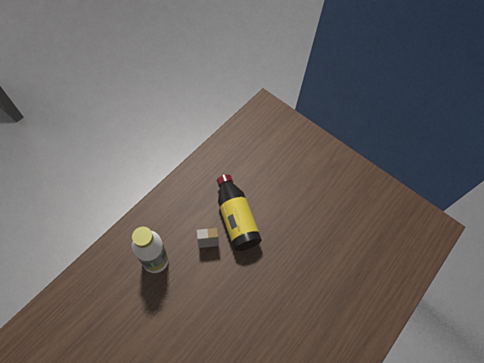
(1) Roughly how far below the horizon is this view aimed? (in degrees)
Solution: 63
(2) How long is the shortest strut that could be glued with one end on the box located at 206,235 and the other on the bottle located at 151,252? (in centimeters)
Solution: 5.8
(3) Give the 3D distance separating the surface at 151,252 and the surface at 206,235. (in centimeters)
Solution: 10.9
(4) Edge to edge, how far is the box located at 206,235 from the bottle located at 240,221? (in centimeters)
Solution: 1.9
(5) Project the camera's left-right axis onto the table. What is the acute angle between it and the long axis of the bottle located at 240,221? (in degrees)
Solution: 71
